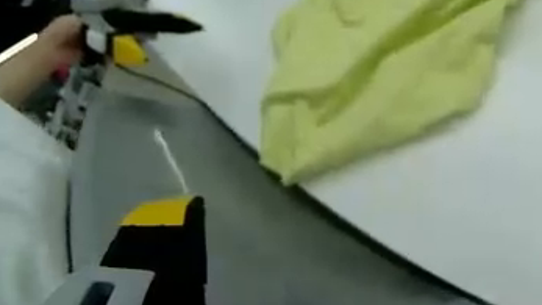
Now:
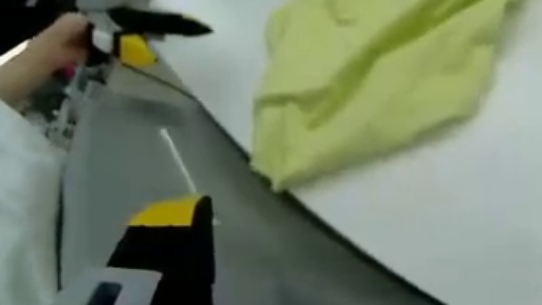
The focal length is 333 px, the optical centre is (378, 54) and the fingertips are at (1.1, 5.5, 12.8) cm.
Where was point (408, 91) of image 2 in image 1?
[414, 87]
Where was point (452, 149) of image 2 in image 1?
[455, 143]
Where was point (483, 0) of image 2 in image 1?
[483, 3]
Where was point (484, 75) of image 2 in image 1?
[486, 74]
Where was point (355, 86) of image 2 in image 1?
[363, 83]
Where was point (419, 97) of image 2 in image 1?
[425, 93]
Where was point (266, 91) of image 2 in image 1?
[274, 89]
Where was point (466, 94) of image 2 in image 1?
[469, 91]
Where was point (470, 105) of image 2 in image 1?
[473, 101]
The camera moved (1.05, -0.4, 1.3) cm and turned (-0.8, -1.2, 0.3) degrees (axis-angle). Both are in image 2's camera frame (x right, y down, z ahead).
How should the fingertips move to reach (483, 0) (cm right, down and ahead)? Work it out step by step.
Match in image 1: (483, 3)
Lens distortion: small
Corrected for the turn = (483, 3) rotated by (0.8, 1.2, -0.3) degrees = (491, -3)
Shift in x = 491 - 483 = 8 px, too small to triangulate
Depth by eye: about 21.5 cm
Right of the camera: about 7.1 cm
Down from the camera: about -3.6 cm
From the fingertips = (right, down, depth) - fingertips = (7.1, -3.6, 21.5) - (1.1, 5.5, 12.8) = (6.0, -9.1, 8.7) cm
Between the fingers? no
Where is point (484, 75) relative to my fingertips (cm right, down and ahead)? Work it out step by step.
Match in image 1: (486, 74)
Lens distortion: small
Corrected for the turn = (486, 74) rotated by (0.8, 1.2, -0.3) degrees = (494, 69)
Shift in x = 494 - 484 = 10 px
Pixels from centre = 494 - 378 = 116 px
Depth = (focal length * move right - pixels from centre * move ahead) / shift = (333 * 1.05 - 116 * 1.3) / 10 = (349.65 - 150.8) / 10 = 198.85 / 10 = 19.9 cm
Right of the camera: about 6.6 cm
Down from the camera: about 1.3 cm
From the fingertips = (right, down, depth) - fingertips = (6.6, 1.3, 19.9) - (1.1, 5.5, 12.8) = (5.5, -4.2, 7.1) cm
Between the fingers? no
